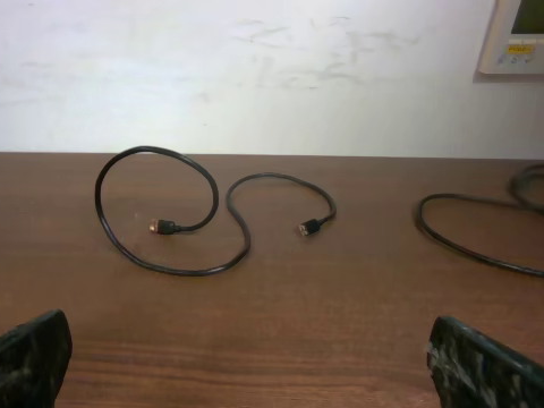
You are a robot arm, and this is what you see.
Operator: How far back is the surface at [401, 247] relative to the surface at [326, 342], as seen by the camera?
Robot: 113mm
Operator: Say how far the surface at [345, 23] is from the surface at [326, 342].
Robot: 436mm
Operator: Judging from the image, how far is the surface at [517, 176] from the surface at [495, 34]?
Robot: 213mm
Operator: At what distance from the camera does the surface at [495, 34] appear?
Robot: 521mm
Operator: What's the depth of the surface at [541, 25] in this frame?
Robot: 517mm
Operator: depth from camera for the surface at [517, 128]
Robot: 611mm
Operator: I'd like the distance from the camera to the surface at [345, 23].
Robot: 525mm
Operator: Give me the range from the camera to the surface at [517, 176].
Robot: 583mm
